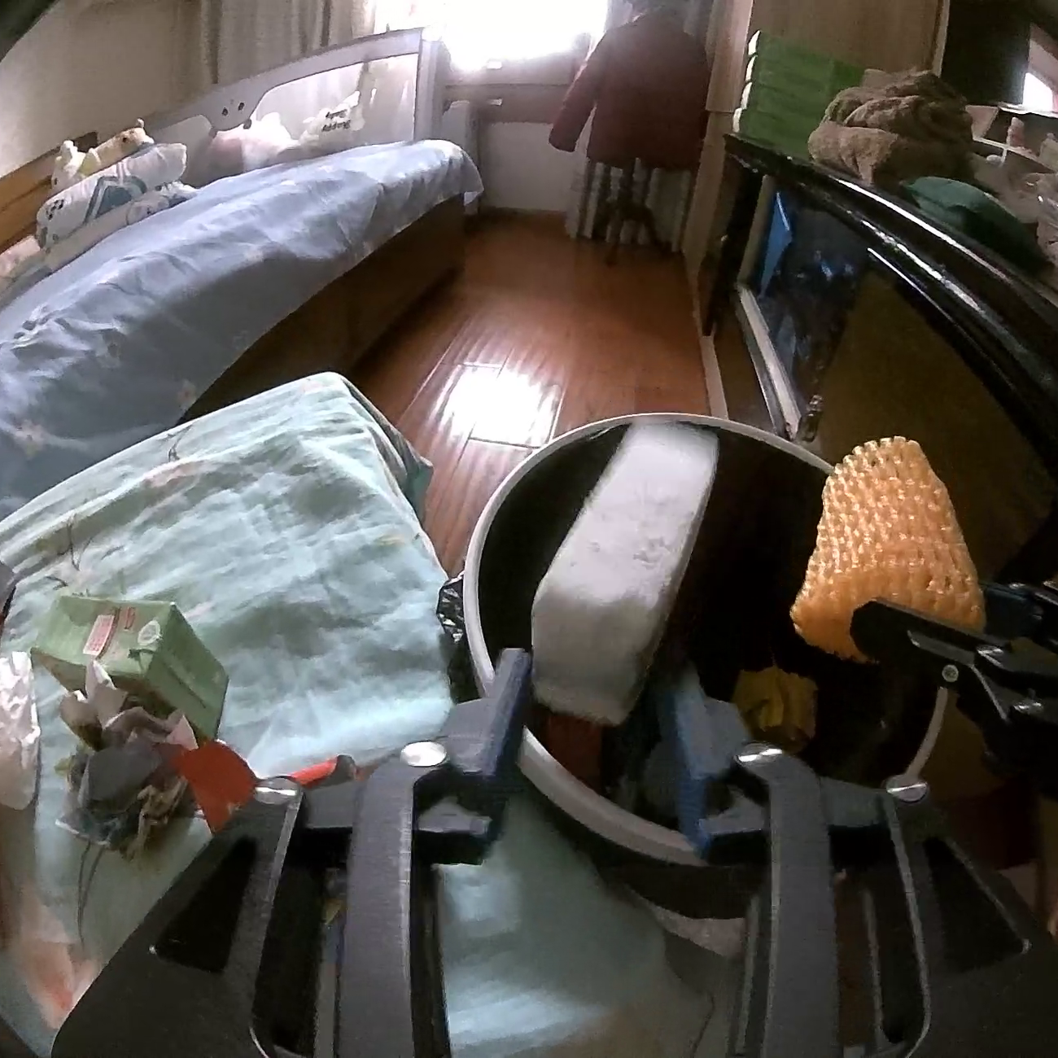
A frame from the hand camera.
- the white foam block est. width: 30 mm
